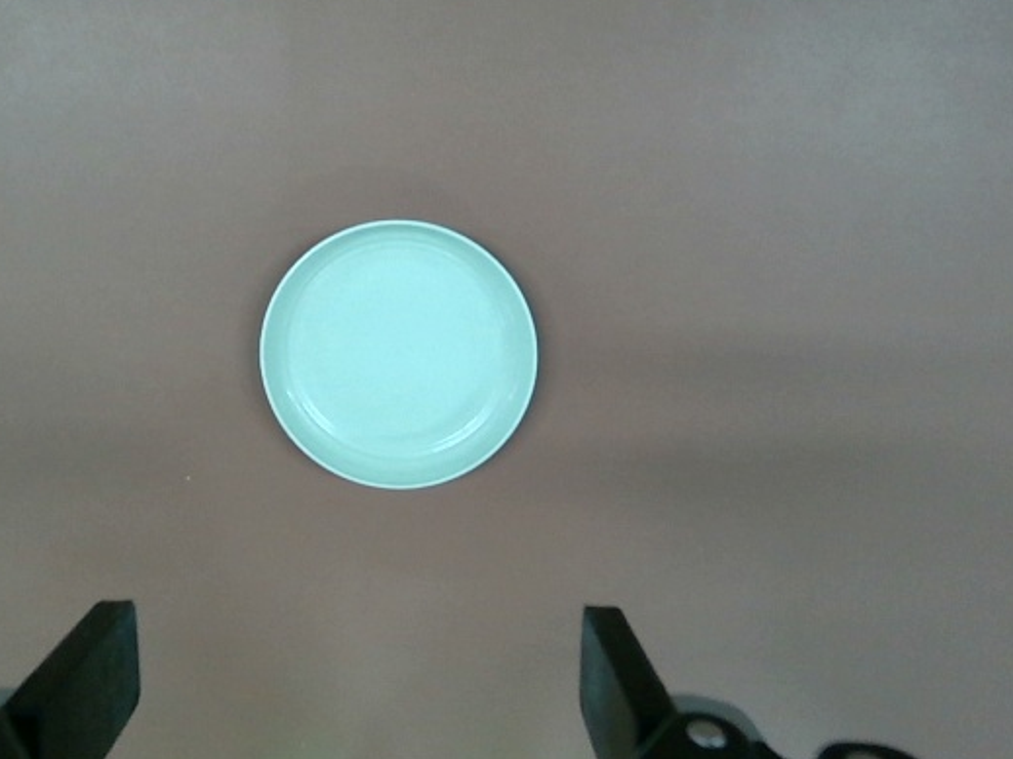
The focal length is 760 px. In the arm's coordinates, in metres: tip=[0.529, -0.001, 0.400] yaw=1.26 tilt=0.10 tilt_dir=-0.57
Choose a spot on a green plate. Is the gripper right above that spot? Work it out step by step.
Green plate: at (397, 336)
Where the gripper would land: (410, 315)
Offset right in the picture ≈ -0.010 m
Offset up in the picture ≈ -0.015 m
Picture right, in the arm's axes = (cos(yaw), sin(yaw)) = (cos(1.26), sin(1.26)) = (0.306, 0.952)
Picture up, in the arm's axes = (-sin(yaw), cos(yaw)) = (-0.952, 0.306)
Move = offset right * picture right + offset up * picture up = -0.010 * (0.306, 0.952) + (-0.015) * (-0.952, 0.306) = (0.011, -0.014) m
Target = tip + move = (0.529, -0.001) + (0.011, -0.014) = (0.540, -0.015) m
Distance to move = sqrt(0.011^2 + (-0.014)^2) = 0.018 m
Lined up (within 0.02 m)? 0.018 < 0.02, so yes
